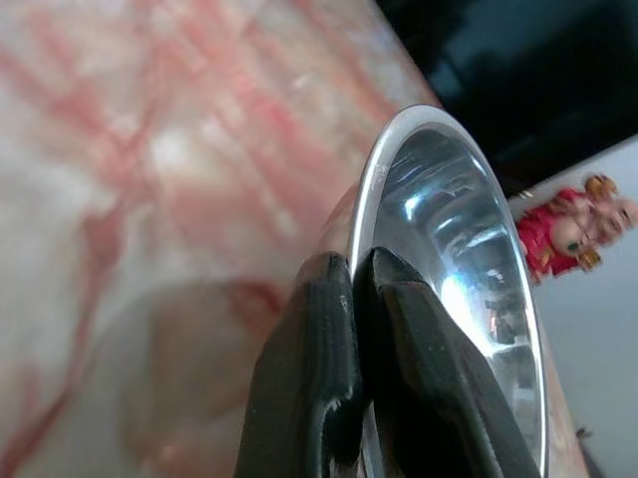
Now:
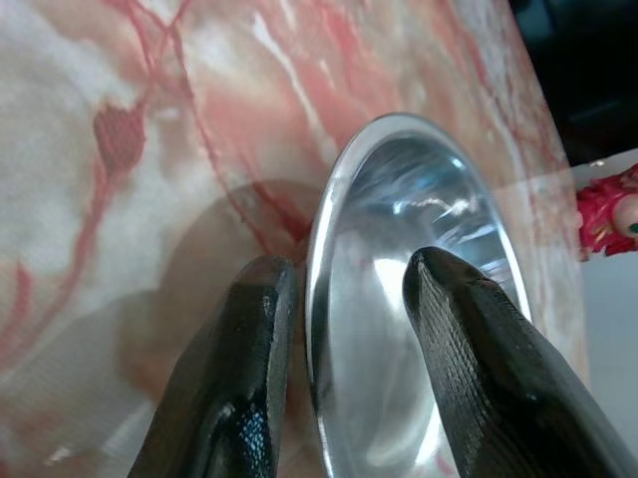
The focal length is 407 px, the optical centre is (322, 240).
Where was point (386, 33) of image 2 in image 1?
[319, 113]
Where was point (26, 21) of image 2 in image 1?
[18, 149]
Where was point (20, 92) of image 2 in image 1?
[17, 209]
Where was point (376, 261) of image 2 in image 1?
hidden
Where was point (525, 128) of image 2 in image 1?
hidden
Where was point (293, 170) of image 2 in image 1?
[256, 244]
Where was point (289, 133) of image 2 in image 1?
[249, 212]
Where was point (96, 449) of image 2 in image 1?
out of view
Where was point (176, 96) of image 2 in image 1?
[148, 193]
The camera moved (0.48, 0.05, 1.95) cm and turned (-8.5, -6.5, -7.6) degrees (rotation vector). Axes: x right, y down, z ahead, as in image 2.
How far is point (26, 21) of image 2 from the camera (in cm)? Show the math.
Same point in image 1: (18, 149)
Lens distortion: small
Without the rotation = (18, 149) rotated by (8.5, 6.5, 7.6) degrees = (89, 56)
Disparity in x = 89 - 26 = 63 px
Pixels from centre = 89 - 322 = -233 px
Depth = (focal length * move right - pixels from centre * move ahead) / disparity = (407 * 0.48 - (-233) * 1.95) / 63 = (195.36 - (-454.35)) / 63 = 649.71 / 63 = 10.3 cm
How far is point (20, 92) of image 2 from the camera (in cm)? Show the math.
Same point in image 1: (17, 209)
Lens distortion: small
Without the rotation = (17, 209) rotated by (8.5, 6.5, 7.6) degrees = (86, 116)
Disparity in x = 86 - 20 = 66 px
Pixels from centre = 86 - 322 = -236 px
Depth = (focal length * move right - pixels from centre * move ahead) / disparity = (407 * 0.48 - (-236) * 1.95) / 66 = (195.36 - (-460.2)) / 66 = 655.56 / 66 = 9.9 cm
